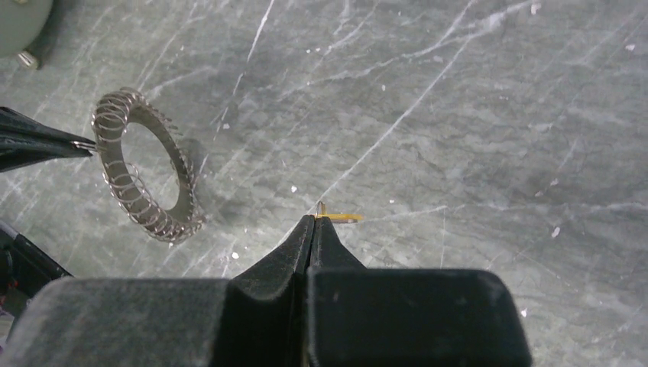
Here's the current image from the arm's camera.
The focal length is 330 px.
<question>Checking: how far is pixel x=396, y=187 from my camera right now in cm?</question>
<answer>Around 30.0 centimetres</answer>
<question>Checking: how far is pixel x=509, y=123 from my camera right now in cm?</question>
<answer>Around 27.6 centimetres</answer>
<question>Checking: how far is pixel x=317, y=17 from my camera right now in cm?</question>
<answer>Around 34.9 centimetres</answer>
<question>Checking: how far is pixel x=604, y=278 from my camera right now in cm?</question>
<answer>Around 24.1 centimetres</answer>
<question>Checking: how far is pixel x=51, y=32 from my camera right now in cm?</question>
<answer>Around 50.2 centimetres</answer>
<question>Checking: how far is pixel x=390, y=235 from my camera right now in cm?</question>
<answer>Around 29.6 centimetres</answer>
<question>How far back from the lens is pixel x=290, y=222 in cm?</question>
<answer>Around 33.0 centimetres</answer>
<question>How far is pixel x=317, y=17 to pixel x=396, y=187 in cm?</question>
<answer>Around 19.9 centimetres</answer>
